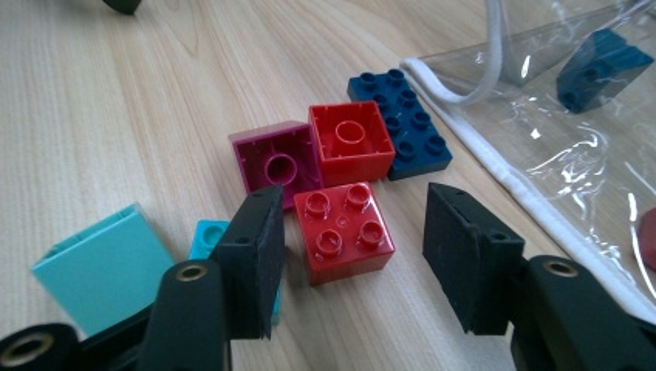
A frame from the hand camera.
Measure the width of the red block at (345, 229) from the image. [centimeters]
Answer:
Something like 3.0 centimetres.
